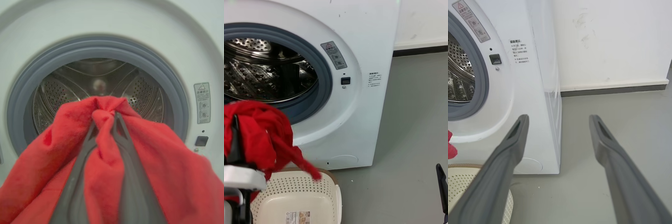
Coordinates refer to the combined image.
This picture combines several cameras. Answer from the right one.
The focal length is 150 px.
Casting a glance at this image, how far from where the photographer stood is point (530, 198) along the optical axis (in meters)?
0.569

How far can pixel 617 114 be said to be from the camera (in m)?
0.884

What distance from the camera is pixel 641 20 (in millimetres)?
786

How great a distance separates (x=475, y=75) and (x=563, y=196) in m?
0.497

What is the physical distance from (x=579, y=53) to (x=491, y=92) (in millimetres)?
654

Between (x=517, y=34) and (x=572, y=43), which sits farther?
(x=572, y=43)

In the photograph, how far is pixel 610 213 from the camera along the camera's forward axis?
0.490 m

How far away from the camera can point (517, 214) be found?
529mm

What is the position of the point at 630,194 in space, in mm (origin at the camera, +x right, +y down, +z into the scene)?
(28, 33, 62)

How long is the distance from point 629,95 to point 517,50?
892 millimetres

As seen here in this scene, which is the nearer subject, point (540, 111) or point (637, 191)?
point (637, 191)

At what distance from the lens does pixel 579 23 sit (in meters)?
0.811

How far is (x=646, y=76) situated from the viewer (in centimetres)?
96.3

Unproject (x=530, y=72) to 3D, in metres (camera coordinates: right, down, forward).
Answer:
(-0.066, -0.090, 0.341)

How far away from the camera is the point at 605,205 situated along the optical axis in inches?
20.63

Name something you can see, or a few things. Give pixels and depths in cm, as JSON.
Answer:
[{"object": "basket", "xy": [452, 193], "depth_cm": 57.1}]

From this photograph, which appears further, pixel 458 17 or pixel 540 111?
pixel 540 111

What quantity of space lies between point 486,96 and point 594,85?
0.758m
